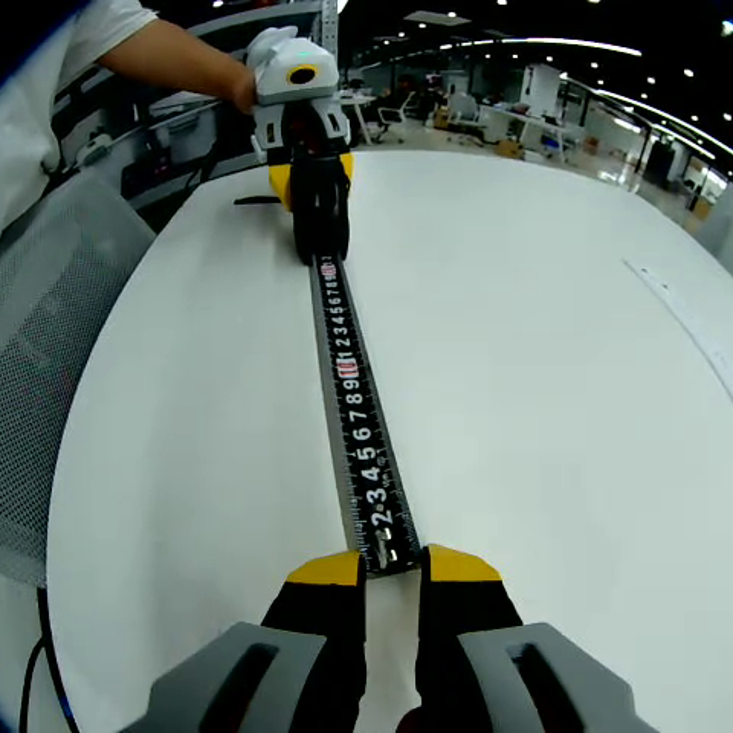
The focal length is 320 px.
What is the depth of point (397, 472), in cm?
14.0
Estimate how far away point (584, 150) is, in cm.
354.8
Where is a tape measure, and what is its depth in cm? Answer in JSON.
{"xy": [365, 466], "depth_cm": 13.9}
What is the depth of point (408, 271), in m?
0.242
